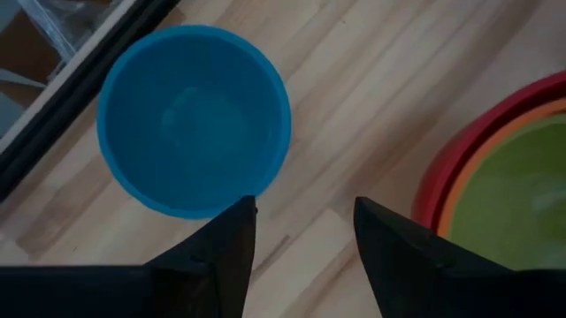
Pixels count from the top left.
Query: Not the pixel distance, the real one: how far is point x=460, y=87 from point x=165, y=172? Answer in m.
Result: approx 0.299 m
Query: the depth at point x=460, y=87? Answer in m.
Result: Roughly 0.293 m.
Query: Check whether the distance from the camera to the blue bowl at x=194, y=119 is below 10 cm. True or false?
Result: false
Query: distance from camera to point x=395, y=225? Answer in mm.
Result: Its depth is about 80 mm.
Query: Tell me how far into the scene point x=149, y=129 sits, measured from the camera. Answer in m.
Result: That's 0.246 m.
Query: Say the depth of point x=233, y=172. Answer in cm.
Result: 25.5 cm from the camera.
